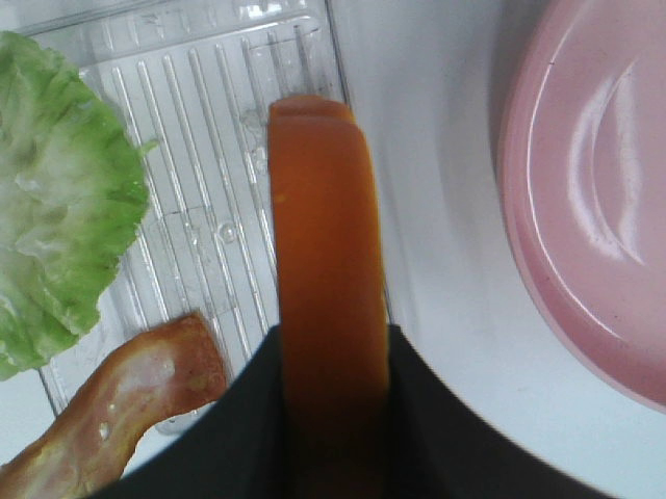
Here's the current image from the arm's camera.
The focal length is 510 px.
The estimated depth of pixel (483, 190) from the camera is 218 mm.
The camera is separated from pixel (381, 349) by 87 mm.
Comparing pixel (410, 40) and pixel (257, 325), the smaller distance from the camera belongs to pixel (410, 40).
